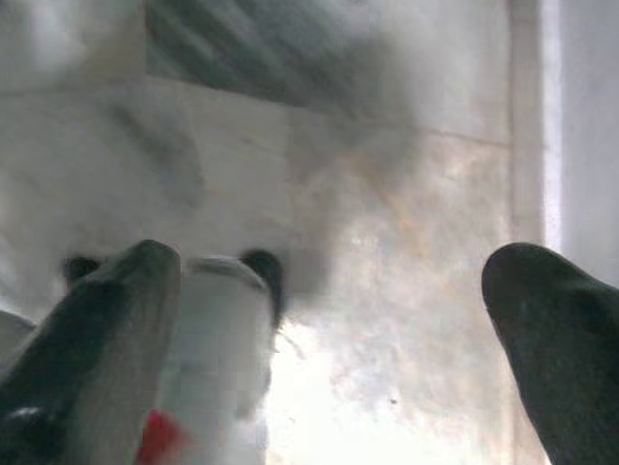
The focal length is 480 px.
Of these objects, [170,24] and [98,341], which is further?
[170,24]

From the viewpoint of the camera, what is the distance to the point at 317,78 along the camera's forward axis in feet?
2.086

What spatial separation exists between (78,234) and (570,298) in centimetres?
64.3

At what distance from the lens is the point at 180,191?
622 millimetres

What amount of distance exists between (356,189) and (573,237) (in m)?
0.259

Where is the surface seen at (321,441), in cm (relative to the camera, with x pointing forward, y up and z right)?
(62.9, -27.8, 1.5)

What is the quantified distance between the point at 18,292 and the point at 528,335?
680 mm

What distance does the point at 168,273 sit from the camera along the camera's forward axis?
0.093 m

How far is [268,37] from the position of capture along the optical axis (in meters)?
0.635

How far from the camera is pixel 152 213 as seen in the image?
620 millimetres

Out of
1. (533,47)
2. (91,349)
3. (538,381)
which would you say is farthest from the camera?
(533,47)

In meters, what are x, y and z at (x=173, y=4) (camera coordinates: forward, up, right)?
(0.632, 0.306, -0.183)

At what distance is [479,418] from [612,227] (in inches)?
12.08

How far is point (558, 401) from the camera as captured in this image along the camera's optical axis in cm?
7.5

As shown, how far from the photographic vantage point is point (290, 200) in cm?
63.0

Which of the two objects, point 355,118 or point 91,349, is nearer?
point 91,349

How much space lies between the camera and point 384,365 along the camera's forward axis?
0.632 m

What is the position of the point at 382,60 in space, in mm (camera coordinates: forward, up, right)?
(639, 229, 97)

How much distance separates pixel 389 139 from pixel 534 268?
56.9 cm

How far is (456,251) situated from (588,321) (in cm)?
58.7

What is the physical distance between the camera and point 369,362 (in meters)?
0.631

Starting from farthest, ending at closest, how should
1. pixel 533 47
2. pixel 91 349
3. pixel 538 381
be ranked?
pixel 533 47, pixel 538 381, pixel 91 349
